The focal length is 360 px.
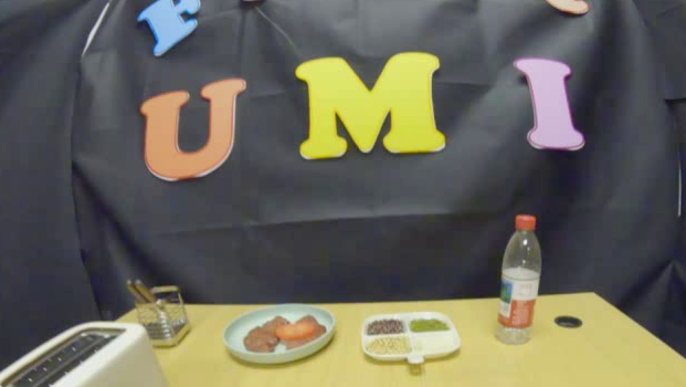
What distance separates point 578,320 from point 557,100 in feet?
2.11

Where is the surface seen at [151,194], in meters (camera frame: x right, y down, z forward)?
(-0.532, -0.034, 0.895)

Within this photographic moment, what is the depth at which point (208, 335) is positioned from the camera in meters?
0.62

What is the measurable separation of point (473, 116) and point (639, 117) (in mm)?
501

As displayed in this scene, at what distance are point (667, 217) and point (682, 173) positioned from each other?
168 millimetres

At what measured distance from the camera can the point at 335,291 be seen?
2.797ft

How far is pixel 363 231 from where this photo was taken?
0.85m

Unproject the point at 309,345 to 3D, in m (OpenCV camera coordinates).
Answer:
(-0.057, 0.263, 0.499)

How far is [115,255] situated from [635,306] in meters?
1.55

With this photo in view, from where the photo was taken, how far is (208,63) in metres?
0.92

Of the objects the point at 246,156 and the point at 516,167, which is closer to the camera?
the point at 516,167

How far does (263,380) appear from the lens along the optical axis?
0.44m

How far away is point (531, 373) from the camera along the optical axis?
39.1 cm

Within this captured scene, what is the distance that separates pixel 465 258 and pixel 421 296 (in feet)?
0.52

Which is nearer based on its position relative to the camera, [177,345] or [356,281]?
[177,345]

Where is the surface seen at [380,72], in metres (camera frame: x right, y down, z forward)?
(0.083, -0.368, 0.876)

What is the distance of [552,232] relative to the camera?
0.81 m

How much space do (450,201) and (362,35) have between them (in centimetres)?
56.9

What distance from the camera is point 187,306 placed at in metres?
0.80

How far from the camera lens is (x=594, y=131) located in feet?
2.56
